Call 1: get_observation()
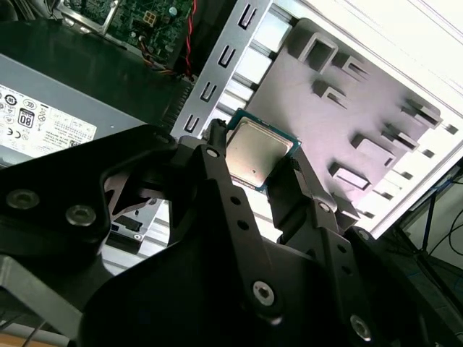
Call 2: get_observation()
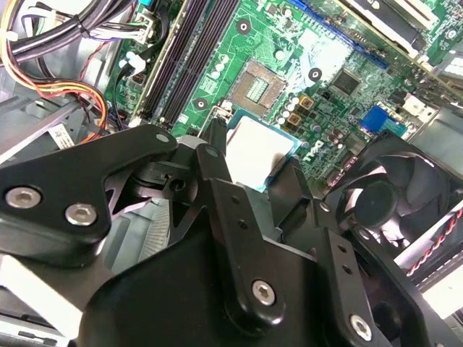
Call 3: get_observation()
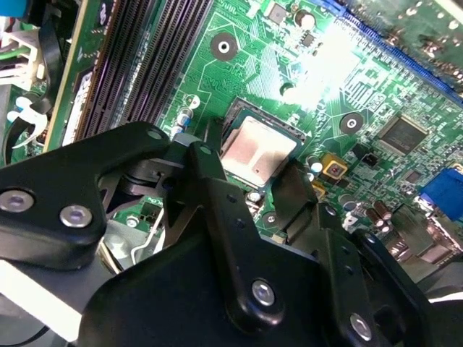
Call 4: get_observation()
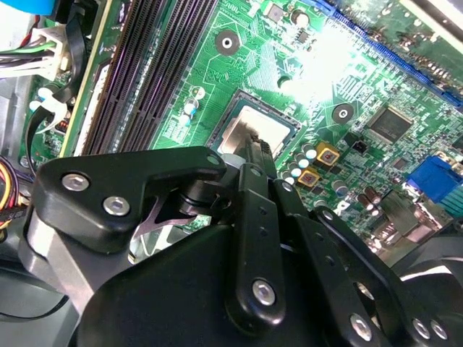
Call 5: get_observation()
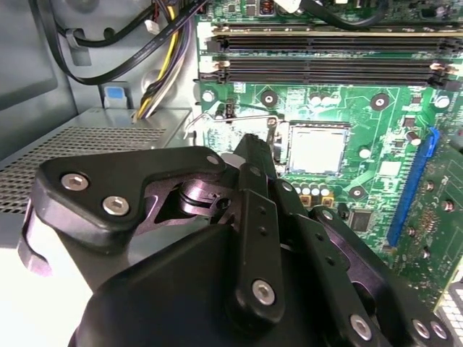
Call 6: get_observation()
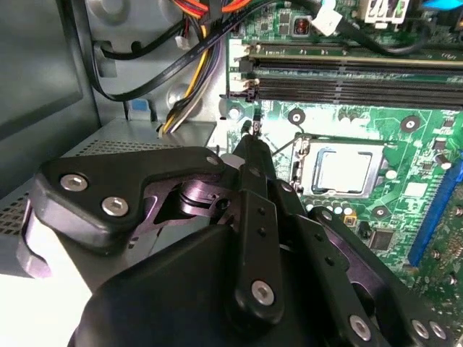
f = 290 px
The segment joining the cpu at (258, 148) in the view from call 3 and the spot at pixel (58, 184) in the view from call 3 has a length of 99 mm.
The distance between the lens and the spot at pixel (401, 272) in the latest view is 257 mm.
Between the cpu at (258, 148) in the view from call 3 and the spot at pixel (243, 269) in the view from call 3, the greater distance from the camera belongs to the cpu at (258, 148) in the view from call 3.
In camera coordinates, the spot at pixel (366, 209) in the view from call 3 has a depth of 181 mm.
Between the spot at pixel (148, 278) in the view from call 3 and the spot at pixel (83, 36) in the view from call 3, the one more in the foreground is the spot at pixel (148, 278) in the view from call 3.
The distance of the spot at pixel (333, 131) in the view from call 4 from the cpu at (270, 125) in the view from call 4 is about 40 mm.
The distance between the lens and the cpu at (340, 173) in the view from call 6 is 211 mm.
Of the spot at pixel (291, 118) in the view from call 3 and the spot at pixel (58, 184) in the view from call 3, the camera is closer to the spot at pixel (58, 184) in the view from call 3.
